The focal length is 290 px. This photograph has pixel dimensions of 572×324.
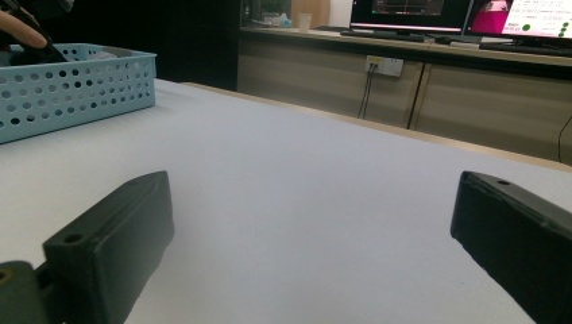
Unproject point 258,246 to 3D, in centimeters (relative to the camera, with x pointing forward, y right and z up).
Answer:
(21.4, -2.0, -6.2)

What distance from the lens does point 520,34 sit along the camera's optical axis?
1.346m

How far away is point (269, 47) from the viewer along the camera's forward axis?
5.431 feet

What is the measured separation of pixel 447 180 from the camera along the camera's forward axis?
1.058 feet

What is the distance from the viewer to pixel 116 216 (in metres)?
0.061

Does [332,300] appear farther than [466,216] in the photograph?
Yes

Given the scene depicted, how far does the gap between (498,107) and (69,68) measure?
147.4 cm

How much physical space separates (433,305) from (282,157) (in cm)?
21.8

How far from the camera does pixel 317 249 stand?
0.214 metres

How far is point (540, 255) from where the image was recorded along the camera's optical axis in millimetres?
67

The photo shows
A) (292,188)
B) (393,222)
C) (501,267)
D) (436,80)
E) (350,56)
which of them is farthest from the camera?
(350,56)

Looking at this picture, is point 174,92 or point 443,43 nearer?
point 174,92

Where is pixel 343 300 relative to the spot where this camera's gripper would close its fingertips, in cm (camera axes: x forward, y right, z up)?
(6.4, 2.6, -7.7)

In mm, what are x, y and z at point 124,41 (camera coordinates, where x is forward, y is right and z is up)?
(1098, -606, 454)

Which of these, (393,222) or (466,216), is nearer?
(466,216)

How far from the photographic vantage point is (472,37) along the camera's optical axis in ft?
4.795

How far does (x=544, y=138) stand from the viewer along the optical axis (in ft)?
3.952

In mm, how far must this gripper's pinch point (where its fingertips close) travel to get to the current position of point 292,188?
178

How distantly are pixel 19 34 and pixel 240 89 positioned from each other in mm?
1538

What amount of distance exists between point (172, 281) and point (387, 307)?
0.132 meters

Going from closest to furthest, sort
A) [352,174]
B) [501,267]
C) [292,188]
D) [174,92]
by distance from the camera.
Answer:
1. [501,267]
2. [292,188]
3. [352,174]
4. [174,92]

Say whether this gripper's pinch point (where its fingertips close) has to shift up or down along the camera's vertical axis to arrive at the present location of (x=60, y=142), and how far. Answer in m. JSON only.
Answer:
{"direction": "up", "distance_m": 0.029}

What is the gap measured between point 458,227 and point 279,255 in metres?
0.136

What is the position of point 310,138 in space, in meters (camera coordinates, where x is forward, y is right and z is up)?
(0.408, 0.035, 0.032)

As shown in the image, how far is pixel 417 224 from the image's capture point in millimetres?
248

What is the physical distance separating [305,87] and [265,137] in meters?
1.297

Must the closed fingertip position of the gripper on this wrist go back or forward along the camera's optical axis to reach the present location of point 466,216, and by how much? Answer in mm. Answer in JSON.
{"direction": "back", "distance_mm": 23}
